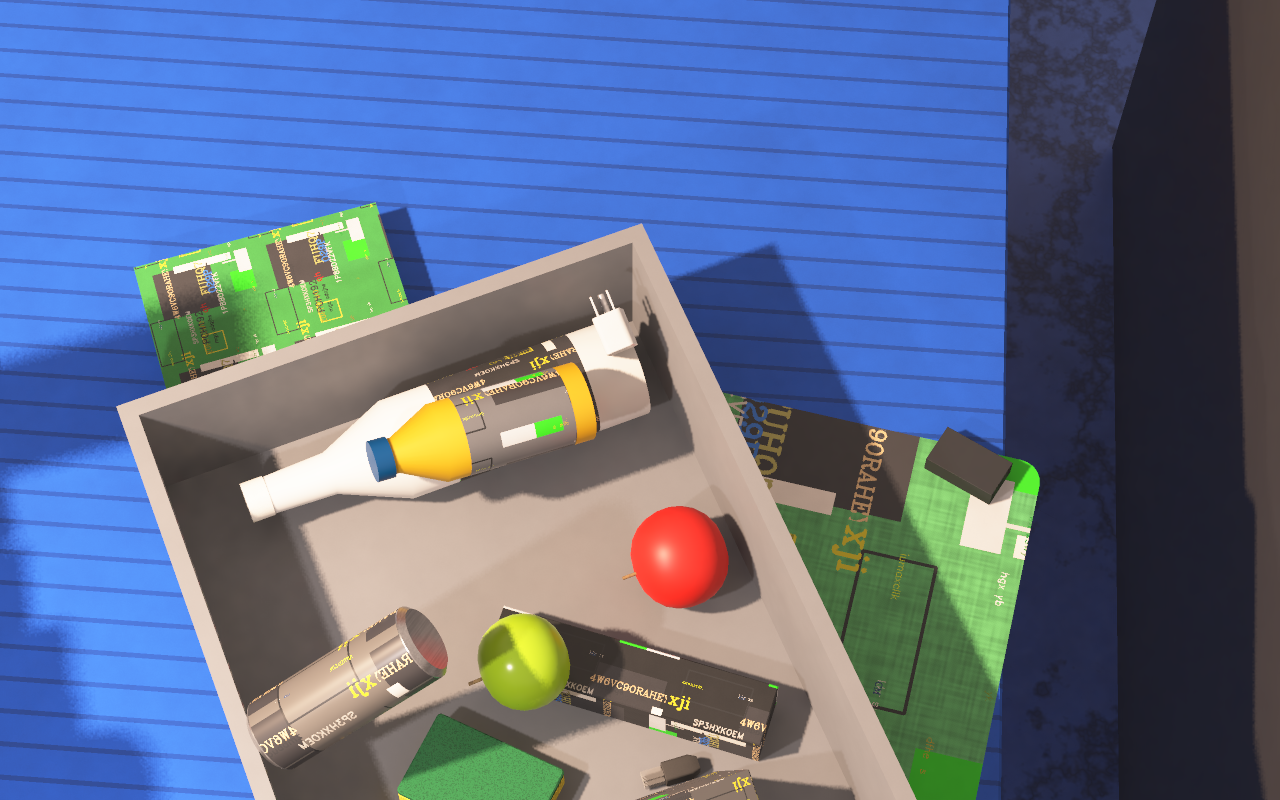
- I need to know: is the block near (968, 465) over 0.8 m from the camera?
= yep
- Tell me how far into the scene the bottle near (489, 427) sits, measured from the camera. In m, please. Just the number.
= 1.79
- From where the camera stands, is the spot at (686, 466) or the can near (347, 688) closer?
= can near (347, 688)
- camera to the spot at (481, 343) distance pls
In m, please. Just the number.
= 1.91
- What's the depth to the plug near (671, 772)? In m, please. Just the number.
= 1.79
- What is the Euclidean distance between the plug near (671, 772) and the spot at (15, 200)? In m, please. Just the number.
= 0.70
- How far is the block near (968, 465) to the bottle near (489, 427)? In m, please. Just the number.
= 0.37
